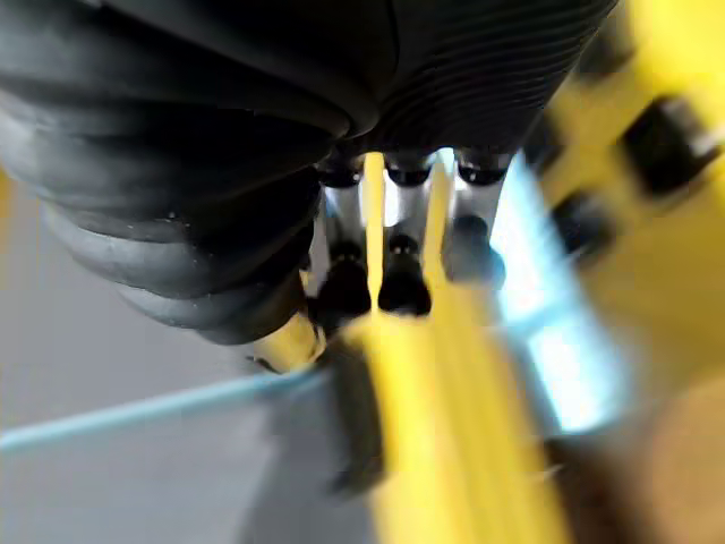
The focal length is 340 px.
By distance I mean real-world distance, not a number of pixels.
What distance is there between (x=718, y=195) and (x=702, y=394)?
0.817 feet

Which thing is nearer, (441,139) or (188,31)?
(188,31)

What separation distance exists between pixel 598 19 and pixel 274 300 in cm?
8.0

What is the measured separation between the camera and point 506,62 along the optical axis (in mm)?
63

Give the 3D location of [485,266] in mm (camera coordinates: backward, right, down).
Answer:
(-108, 42, -6)

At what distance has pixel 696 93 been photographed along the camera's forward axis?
0.42m

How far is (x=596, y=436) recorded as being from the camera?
349 mm

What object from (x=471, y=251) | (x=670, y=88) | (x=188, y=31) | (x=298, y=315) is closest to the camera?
(x=188, y=31)

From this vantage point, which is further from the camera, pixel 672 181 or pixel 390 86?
pixel 672 181

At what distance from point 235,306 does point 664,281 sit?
655mm

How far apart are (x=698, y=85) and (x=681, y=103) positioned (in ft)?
0.09

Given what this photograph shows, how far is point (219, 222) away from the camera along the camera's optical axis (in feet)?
0.16

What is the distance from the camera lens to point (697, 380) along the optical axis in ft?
1.56

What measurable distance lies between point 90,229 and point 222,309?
2.3 cm

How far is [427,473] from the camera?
22.9 cm

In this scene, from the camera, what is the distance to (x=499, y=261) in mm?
110

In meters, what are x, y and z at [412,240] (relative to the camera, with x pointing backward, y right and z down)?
(-0.126, 0.022, -0.017)

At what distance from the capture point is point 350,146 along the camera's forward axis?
0.09 meters

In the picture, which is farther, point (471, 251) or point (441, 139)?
point (471, 251)

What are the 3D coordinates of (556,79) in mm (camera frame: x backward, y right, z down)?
(-71, 43, -43)

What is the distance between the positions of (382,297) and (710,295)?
56.8 cm

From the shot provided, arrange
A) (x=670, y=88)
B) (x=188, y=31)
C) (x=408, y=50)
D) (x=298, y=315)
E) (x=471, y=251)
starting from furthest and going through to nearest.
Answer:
(x=670, y=88), (x=471, y=251), (x=298, y=315), (x=408, y=50), (x=188, y=31)

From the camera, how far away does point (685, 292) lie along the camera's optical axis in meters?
0.48
